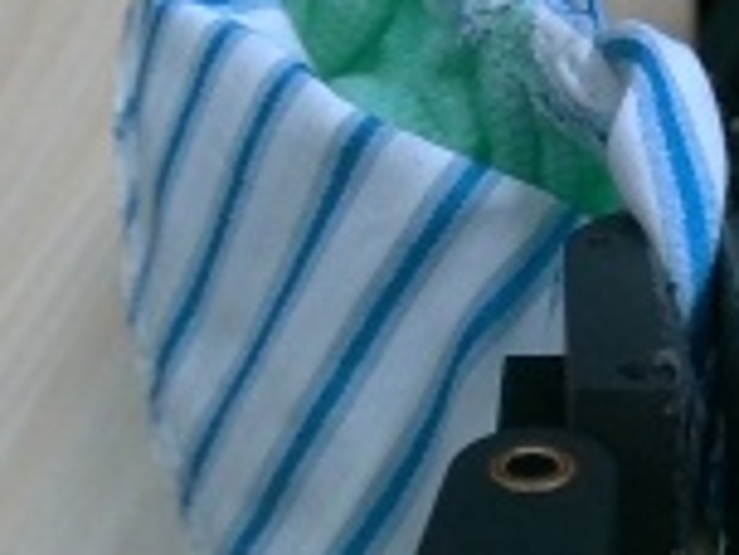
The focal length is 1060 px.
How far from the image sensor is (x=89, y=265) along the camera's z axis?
249 mm

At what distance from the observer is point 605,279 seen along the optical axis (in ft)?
0.304

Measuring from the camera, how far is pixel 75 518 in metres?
0.217

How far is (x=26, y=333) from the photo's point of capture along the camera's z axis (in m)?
0.241

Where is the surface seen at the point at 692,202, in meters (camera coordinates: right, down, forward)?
(0.031, -0.007, 0.098)

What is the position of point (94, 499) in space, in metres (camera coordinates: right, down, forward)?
(-0.051, 0.042, 0.219)

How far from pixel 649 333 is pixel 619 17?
20.8cm

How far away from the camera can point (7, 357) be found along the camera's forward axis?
23.9cm

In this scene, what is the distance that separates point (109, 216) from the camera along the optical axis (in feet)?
0.840

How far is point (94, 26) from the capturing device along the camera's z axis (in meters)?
0.290

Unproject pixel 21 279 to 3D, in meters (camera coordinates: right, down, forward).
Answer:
(-0.074, 0.000, 0.249)

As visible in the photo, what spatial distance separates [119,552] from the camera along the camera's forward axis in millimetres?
212

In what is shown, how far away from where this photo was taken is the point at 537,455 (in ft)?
0.241
